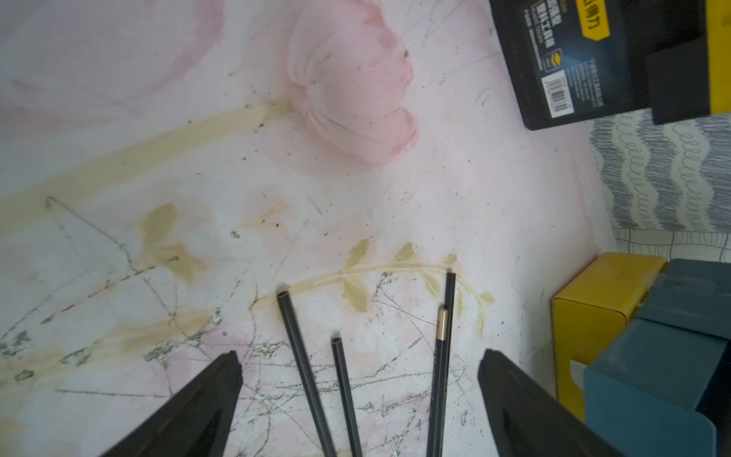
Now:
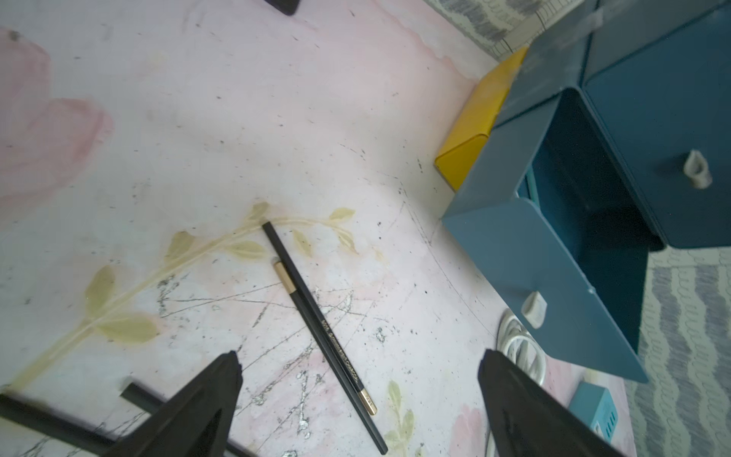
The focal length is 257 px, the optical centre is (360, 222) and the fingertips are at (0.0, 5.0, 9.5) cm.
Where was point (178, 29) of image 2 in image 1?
[473, 100]
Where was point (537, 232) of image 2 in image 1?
[701, 454]
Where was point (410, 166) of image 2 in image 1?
[537, 290]
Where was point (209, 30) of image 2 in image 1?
[485, 110]
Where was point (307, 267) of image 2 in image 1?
[453, 325]
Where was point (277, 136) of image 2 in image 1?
[483, 210]
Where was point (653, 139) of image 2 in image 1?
out of view
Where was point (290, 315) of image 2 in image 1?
[428, 355]
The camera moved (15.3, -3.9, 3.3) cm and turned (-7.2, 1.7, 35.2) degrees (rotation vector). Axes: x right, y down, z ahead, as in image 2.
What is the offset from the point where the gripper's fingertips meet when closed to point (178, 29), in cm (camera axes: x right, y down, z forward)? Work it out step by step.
Match in image 1: (473, 100)
Lens distortion: small
With the camera's turn undone = (473, 100) rotated by (7.2, -1.7, -35.2) degrees = (366, 15)
Shift in x = 366 - 178 = 188 px
Pixels from centre = 366 - 360 = 6 px
Depth = (focal length * move right - pixels from centre * move ahead) / shift = (257 * 15.3 - 6 * 3.3) / 188 = (3932.1 - 19.8) / 188 = 3912.3 / 188 = 20.8 cm
Right of the camera ≈ -14.8 cm
Down from the camera ≈ -14.7 cm
From the fingertips = (right, down, depth) - fingertips = (-14.8, -14.7, 20.8) - (0.0, 5.0, 9.5) = (-14.8, -19.7, 11.3) cm
Between the fingers? no
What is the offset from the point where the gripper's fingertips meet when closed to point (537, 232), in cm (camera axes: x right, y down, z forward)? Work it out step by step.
Match in image 1: (701, 454)
Lens distortion: small
With the camera's turn undone = (701, 454) rotated by (7.2, -1.7, -35.2) degrees = (721, 188)
Shift in x = 721 - 537 = 184 px
Pixels from centre = 721 - 360 = 361 px
Depth = (focal length * move right - pixels from centre * move ahead) / shift = (257 * 15.3 - 361 * 3.3) / 184 = (3932.1 - 1191.3) / 184 = 2740.8 / 184 = 14.9 cm
Right of the camera = (x - centre x) * depth / focal length = (537 - 360) * 14.9 / 257 = 10.3 cm
Down from the camera = (y - centre y) * depth / focal length = (232 - 222) * 14.9 / 257 = 0.6 cm
From the fingertips = (right, down, depth) - fingertips = (10.3, 0.6, 14.9) - (0.0, 5.0, 9.5) = (10.3, -4.4, 5.4) cm
Between the fingers? no
